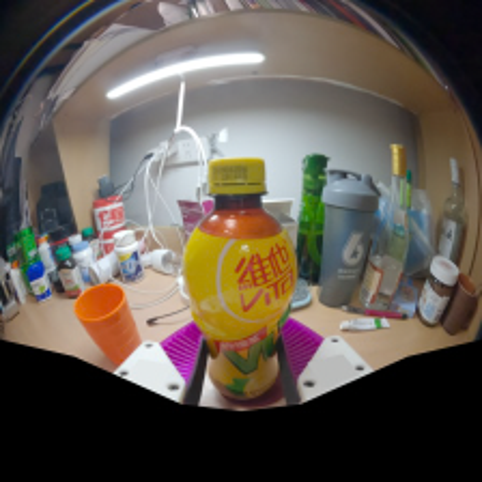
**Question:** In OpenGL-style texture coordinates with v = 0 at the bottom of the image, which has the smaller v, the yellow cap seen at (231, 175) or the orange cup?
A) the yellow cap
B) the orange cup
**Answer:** B)

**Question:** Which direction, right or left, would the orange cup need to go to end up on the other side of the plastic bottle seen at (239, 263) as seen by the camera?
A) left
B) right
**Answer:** B)

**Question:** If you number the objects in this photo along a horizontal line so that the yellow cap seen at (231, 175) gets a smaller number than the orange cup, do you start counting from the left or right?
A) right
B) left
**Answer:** A)

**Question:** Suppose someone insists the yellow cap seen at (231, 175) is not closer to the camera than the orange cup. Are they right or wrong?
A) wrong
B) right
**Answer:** A)

